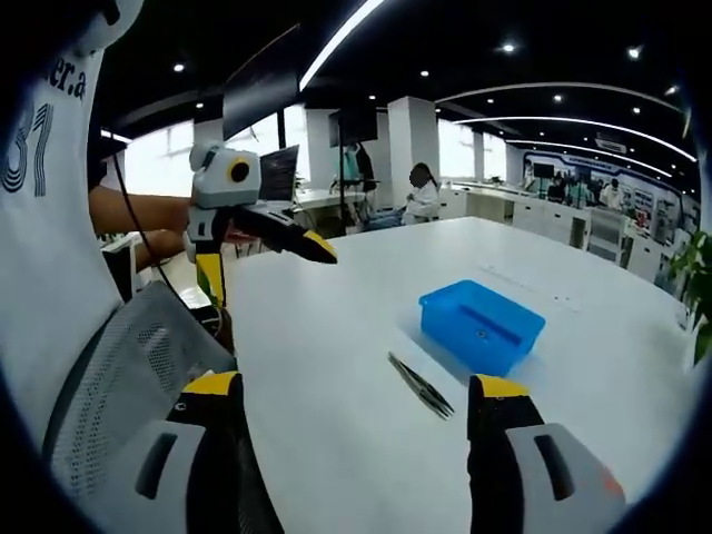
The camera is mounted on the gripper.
[request] Please give distance of the spot at pixel x=254, y=203 from the spot at pixel x=434, y=379.
A: 17.8 centimetres B: 6.1 centimetres C: 10.4 centimetres D: 30.5 centimetres
[reply] D
[request] Guess how far the spot at pixel x=484, y=353 is from the lens.
A: 24.0 centimetres B: 14.5 centimetres
[reply] A
[request] Let me know the depth of the spot at pixel x=294, y=114.
A: 356.1 centimetres B: 570.8 centimetres
[reply] A
[request] What is the depth value of the spot at pixel x=518, y=145?
A: 133.7 centimetres B: 497.6 centimetres C: 258.0 centimetres
[reply] B
[request] Depth difference? the spot at pixel x=366, y=211 vs. the spot at pixel x=434, y=379.
A: 126.2 centimetres B: 219.7 centimetres C: 72.5 centimetres
[reply] B
[request] Please compute the straight-line distance between the spot at pixel x=294, y=114 and the spot at pixel x=484, y=353.
A: 110.9 centimetres B: 470.2 centimetres C: 53.9 centimetres D: 228.3 centimetres
[reply] B
[request] Given the spot at pixel x=254, y=203 and the spot at pixel x=350, y=248, return the one farther from the camera.
A: the spot at pixel x=350, y=248 B: the spot at pixel x=254, y=203
[reply] A
